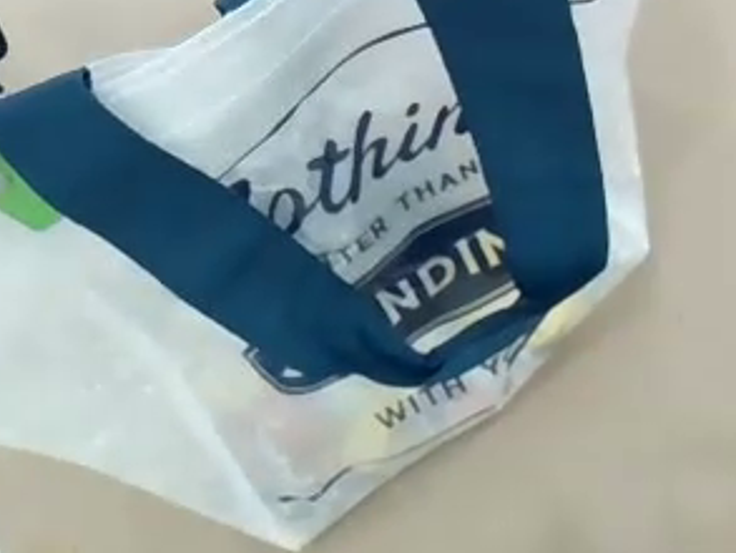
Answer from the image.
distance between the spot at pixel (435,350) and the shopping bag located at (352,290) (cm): 6
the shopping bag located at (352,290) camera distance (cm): 31
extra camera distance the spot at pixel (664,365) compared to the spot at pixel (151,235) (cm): 17
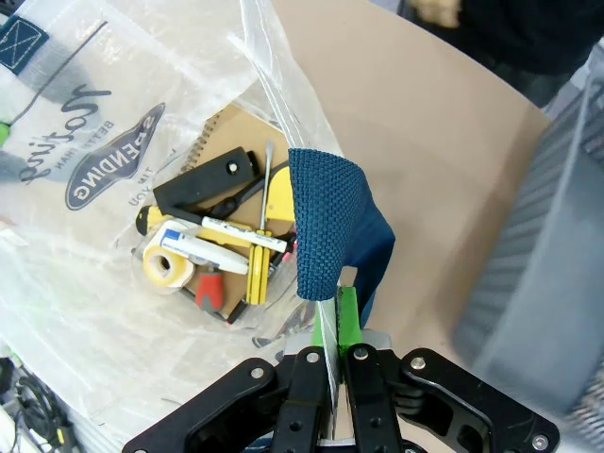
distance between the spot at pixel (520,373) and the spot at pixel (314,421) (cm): 40
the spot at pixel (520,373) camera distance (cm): 34
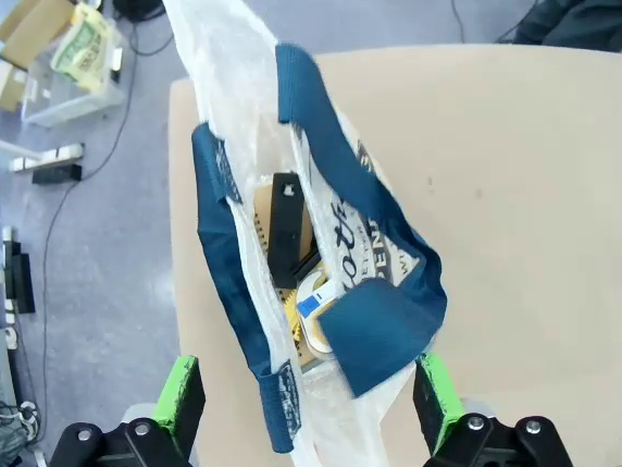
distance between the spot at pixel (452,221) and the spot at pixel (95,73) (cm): 152
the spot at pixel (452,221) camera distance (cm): 43
